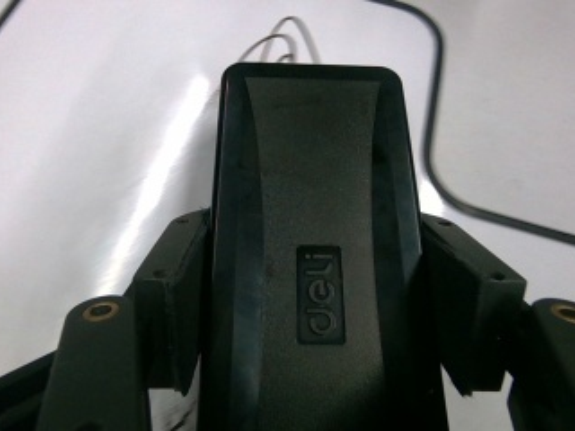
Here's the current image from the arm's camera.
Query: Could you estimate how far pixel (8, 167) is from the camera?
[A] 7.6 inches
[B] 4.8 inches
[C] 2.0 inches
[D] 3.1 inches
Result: B
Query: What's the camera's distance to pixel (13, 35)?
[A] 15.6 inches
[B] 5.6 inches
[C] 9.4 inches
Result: B
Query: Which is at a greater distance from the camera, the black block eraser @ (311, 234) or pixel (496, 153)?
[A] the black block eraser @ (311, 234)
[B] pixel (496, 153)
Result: B
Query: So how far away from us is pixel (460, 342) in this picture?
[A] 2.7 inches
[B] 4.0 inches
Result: A
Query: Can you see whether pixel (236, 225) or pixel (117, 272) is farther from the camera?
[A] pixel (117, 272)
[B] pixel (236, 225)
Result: A
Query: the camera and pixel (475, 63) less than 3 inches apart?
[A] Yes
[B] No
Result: B
